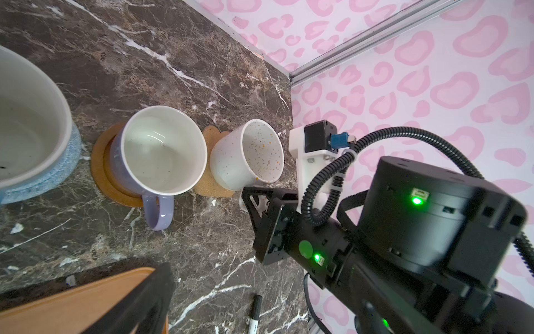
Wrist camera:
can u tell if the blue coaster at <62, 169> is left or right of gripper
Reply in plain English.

To center on the blue coaster at <62, 169>, the arm must translate left.

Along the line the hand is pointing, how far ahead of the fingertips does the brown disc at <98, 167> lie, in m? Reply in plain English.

Depth-wise, along the approach, the brown disc at <98, 167> lies in front of the fingers by 0.134 m.

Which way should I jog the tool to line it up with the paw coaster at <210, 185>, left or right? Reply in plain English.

Relative to my fingers, the paw coaster at <210, 185> is on my left.

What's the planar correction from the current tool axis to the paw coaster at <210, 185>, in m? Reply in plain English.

Aligning the claw with the paw coaster at <210, 185> in the gripper frame takes 0.083 m to the left and 0.087 m down.

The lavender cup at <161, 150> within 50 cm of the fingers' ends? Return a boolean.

True

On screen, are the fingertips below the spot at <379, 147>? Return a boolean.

True.

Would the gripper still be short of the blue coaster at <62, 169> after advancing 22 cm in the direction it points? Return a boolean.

False

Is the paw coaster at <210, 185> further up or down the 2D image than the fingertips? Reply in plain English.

In the 2D image, the paw coaster at <210, 185> appears further up.

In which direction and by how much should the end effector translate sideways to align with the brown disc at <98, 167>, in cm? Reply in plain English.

The arm's lateral step to align the jaws with the brown disc at <98, 167> is 18.4 cm to the left.

